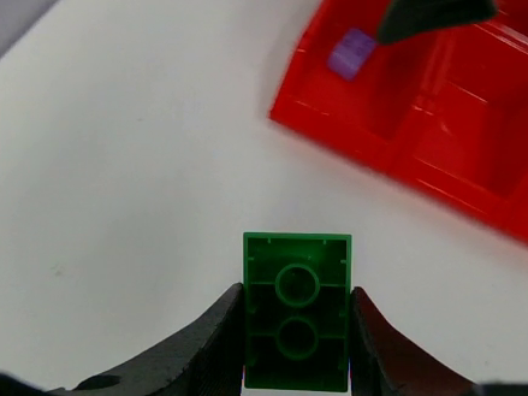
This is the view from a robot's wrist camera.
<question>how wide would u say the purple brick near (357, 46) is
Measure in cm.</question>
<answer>3.2 cm</answer>
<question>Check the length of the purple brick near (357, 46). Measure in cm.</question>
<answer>5.3 cm</answer>
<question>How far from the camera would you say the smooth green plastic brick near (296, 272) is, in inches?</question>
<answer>5.5 in</answer>
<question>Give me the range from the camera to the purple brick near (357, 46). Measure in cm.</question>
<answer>48.5 cm</answer>
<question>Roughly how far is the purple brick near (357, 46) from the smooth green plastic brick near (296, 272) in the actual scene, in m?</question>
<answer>0.407 m</answer>
